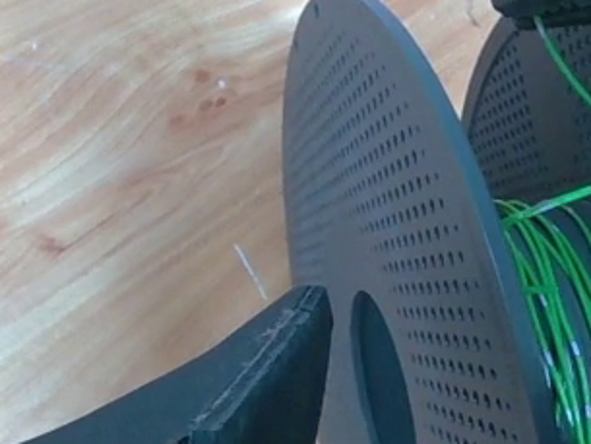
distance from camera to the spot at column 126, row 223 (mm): 306
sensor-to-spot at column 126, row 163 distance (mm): 308
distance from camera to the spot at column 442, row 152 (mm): 129
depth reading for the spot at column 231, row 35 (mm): 320
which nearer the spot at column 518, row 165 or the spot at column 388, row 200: spot at column 388, row 200
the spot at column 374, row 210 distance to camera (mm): 164
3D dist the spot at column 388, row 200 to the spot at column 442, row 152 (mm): 28
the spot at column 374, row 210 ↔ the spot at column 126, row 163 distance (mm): 163
